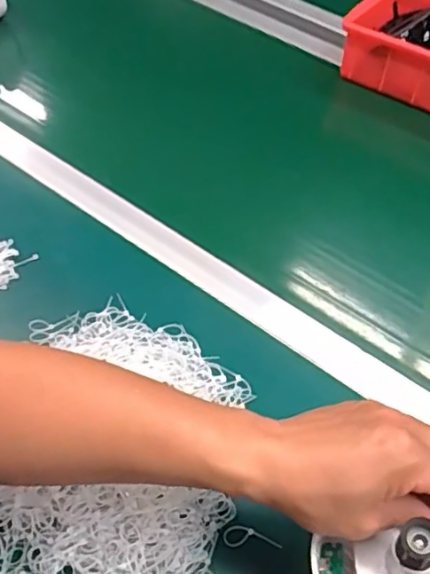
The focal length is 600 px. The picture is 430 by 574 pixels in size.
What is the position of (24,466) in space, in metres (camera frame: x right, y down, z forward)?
(-0.113, 0.107, 0.347)

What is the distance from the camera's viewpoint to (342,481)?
1.021 feet

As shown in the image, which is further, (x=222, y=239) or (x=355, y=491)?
(x=222, y=239)

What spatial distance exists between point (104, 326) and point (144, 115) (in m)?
0.599

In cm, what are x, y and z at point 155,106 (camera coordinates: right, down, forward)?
(-9.8, -29.6, 103.7)

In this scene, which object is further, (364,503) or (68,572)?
(68,572)

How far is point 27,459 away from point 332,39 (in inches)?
31.32

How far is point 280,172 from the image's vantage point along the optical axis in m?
0.929

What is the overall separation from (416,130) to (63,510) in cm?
68.1

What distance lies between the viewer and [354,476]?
1.020 feet

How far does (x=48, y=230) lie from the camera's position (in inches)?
24.42

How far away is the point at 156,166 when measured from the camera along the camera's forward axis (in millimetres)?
1038

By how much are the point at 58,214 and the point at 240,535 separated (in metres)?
0.379

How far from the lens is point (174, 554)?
0.398m

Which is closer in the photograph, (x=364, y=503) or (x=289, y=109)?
(x=364, y=503)

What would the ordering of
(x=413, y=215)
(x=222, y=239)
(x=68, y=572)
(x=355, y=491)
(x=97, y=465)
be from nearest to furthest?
(x=355, y=491)
(x=97, y=465)
(x=68, y=572)
(x=413, y=215)
(x=222, y=239)

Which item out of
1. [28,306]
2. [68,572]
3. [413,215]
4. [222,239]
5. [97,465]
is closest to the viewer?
[97,465]

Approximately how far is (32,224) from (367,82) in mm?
493

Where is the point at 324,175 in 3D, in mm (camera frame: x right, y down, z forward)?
(164, -164, 906)

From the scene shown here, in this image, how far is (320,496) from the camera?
0.313 metres

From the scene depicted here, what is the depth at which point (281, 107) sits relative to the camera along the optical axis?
3.053 ft

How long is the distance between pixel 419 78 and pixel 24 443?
66.9 centimetres

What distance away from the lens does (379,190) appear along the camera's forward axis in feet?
2.883
